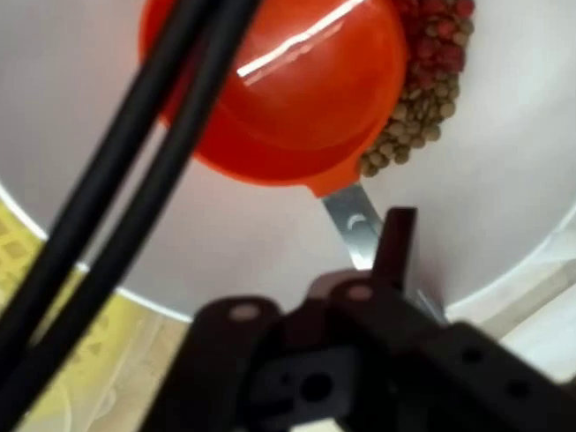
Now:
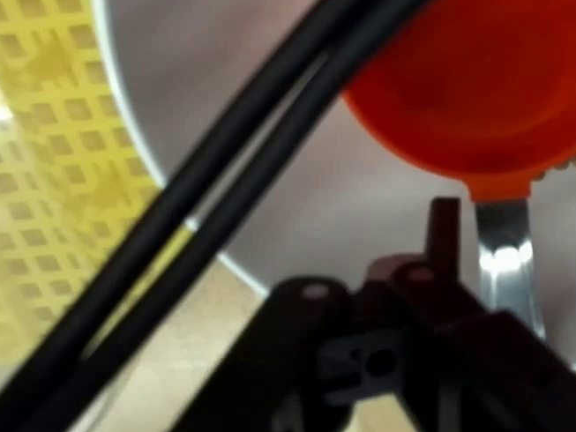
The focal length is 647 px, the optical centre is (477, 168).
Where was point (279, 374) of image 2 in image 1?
on the gripper
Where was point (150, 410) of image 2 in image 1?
out of view
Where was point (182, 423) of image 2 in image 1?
on the gripper
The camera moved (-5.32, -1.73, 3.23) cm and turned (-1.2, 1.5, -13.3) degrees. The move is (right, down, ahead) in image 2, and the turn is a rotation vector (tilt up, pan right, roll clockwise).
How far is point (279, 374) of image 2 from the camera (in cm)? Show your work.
Same point in image 1: it moves with the camera, so can't triangulate
Depth by eye ≈ 9.3 cm
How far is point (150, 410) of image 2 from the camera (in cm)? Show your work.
Same point in image 1: out of view, so can't triangulate
Depth by eye ≈ 28.5 cm
